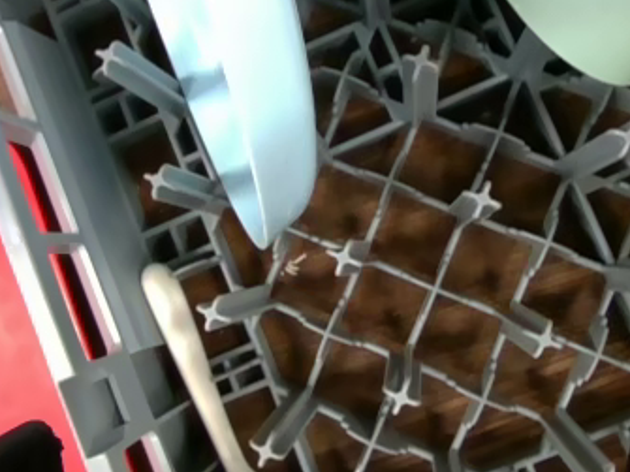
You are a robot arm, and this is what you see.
- What's nearer the fingertips, the light blue plate at x=224, y=46 or the grey dishwasher rack at x=393, y=269?
- The light blue plate
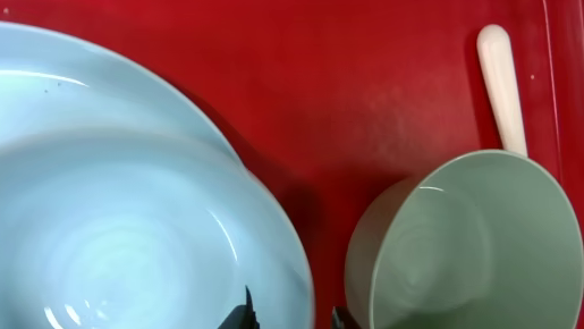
- What's nearer the fingertips, the small light blue bowl at x=102, y=273 or the light blue plate at x=57, y=57?
- The small light blue bowl
